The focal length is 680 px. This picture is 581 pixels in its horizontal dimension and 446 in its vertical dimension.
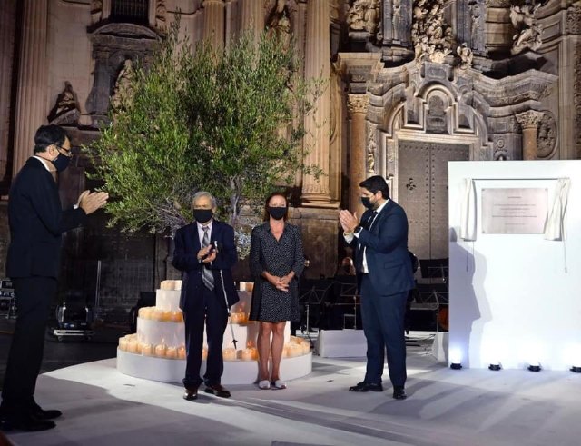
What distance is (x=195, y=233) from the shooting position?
20.1ft

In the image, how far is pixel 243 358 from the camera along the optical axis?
274 inches

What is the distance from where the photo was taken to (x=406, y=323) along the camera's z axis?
12.6m

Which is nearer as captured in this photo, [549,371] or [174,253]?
[174,253]

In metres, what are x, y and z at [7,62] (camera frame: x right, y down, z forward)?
(-6.72, -3.82, 16.19)

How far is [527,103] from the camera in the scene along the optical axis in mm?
19531

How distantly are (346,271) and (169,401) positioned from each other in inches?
394

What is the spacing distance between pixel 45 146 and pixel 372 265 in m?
3.01

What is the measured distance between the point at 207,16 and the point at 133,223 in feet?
28.5

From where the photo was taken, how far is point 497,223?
823 centimetres

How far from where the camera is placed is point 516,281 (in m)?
8.14

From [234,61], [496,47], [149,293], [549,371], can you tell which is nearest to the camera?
[549,371]

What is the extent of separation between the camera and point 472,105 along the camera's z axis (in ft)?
66.0

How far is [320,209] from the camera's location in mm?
16078

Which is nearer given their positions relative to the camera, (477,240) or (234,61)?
(477,240)

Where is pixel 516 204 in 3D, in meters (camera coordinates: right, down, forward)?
(2.73, -0.22, 8.21)

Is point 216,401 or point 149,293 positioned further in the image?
point 149,293

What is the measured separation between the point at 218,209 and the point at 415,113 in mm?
11745

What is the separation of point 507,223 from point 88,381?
509 cm

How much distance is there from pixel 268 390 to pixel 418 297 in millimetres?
6572

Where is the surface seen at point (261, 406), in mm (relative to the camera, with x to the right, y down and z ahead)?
(-233, 1497, 5562)

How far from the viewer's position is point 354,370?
311 inches

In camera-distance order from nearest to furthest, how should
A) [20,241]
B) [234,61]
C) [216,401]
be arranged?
[20,241] < [216,401] < [234,61]
